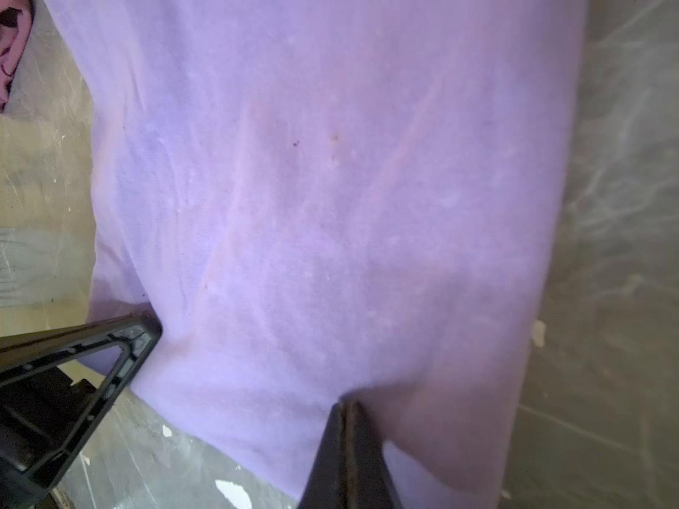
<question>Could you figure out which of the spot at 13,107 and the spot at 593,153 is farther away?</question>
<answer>spot at 13,107</answer>
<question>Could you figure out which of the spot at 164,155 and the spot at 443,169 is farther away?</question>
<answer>spot at 164,155</answer>
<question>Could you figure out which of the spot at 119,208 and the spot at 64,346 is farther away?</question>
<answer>spot at 119,208</answer>
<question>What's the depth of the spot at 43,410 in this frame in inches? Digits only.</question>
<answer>4.8</answer>
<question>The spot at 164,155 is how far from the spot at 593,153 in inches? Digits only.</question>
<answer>6.0</answer>
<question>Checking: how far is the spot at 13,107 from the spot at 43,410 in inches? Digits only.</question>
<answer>16.2</answer>
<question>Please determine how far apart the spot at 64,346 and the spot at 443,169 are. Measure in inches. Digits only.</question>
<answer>6.5</answer>
